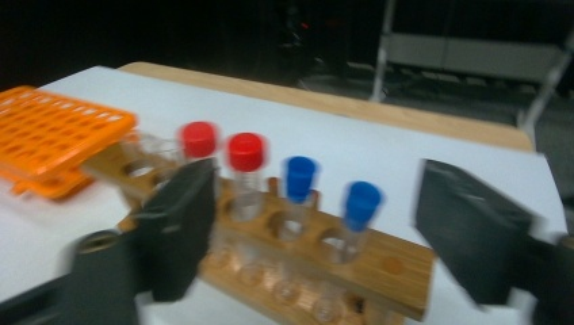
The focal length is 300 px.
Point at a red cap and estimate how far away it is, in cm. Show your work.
Pixel: (245, 145)
Edge pixels: (228, 152), (263, 152)
Span in pixels = 263 - 228 = 35 px
Physical span ≈ 1.6 cm
Distance from the camera = focal length · physical span / span in pixels = 300 · 1.6 / 35 = 13.7 cm
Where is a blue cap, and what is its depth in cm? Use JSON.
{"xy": [366, 198], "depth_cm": 12.7}
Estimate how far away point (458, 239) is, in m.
0.073
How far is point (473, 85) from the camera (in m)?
1.870
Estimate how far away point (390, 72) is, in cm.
209.6
